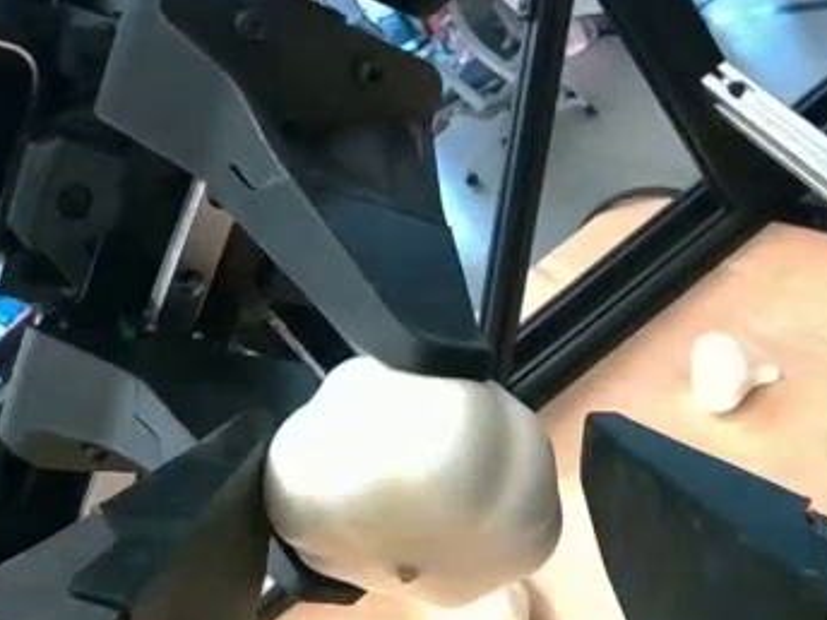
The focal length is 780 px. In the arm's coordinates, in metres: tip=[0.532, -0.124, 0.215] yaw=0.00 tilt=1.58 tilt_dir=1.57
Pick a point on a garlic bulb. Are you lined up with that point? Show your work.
Garlic bulb: pixel (412, 474)
Spot straight below the gripper: (441, 455)
Gap right in the image ≈ 0.002 m
Gap up in the image ≈ -0.021 m
Image right, in the arm's axes = (cos(yaw), sin(yaw)) = (cos(0.00), sin(0.00)) = (1.000, 0.000)
Image up, in the arm's axes = (-sin(yaw), cos(yaw)) = (0.000, 1.000)
Move = gap right × image right + gap up × image up = 0.002 × (1.000, 0.000) + (-0.021) × (0.000, 1.000) = (0.002, -0.021) m
Goal = tip + move = (0.532, -0.124) + (0.002, -0.021) = (0.534, -0.145) m
Length of the move = √(0.002² + (-0.021)²) = 0.021 m
Lined up (within 0.02 m)? 0.021 ≥ 0.02, so no
